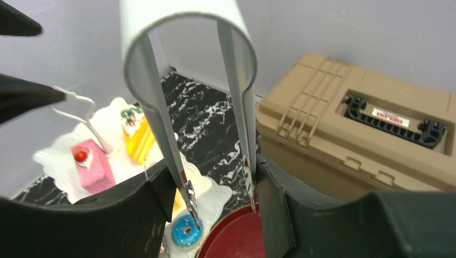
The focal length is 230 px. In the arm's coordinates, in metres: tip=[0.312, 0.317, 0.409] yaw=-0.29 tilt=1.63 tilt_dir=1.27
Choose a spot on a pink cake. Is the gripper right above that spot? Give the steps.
Pink cake: at (92, 164)
Where the gripper would land: (234, 247)
Gap right in the image: about -0.162 m
Gap up in the image: about 0.076 m
Image right, in the arm's axes = (cos(yaw), sin(yaw)) = (cos(-0.29), sin(-0.29)) = (0.958, -0.286)
Image up, in the arm's axes = (-sin(yaw), cos(yaw)) = (0.286, 0.958)
Move = gap right * image right + gap up * image up = -0.162 * (0.958, -0.286) + 0.076 * (0.286, 0.958) = (-0.133, 0.119) m
New position = tip + move = (0.312, 0.317) + (-0.133, 0.119) = (0.179, 0.436) m
Length of the move = sqrt((-0.133)^2 + 0.119^2) = 0.178 m
Lined up (within 0.02 m)? 0.178 >= 0.02, so no
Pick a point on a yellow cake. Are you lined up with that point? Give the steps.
Yellow cake: at (138, 134)
Where the gripper would land: (234, 247)
Gap right in the image: about -0.116 m
Gap up in the image: about 0.119 m
Image right, in the arm's axes = (cos(yaw), sin(yaw)) = (cos(-0.29), sin(-0.29)) = (0.958, -0.286)
Image up, in the arm's axes = (-sin(yaw), cos(yaw)) = (0.286, 0.958)
Move = gap right * image right + gap up * image up = -0.116 * (0.958, -0.286) + 0.119 * (0.286, 0.958) = (-0.077, 0.147) m
New position = tip + move = (0.312, 0.317) + (-0.077, 0.147) = (0.235, 0.464) m
Length of the move = sqrt((-0.077)^2 + 0.147^2) = 0.166 m
Lined up (within 0.02 m)? 0.166 >= 0.02, so no
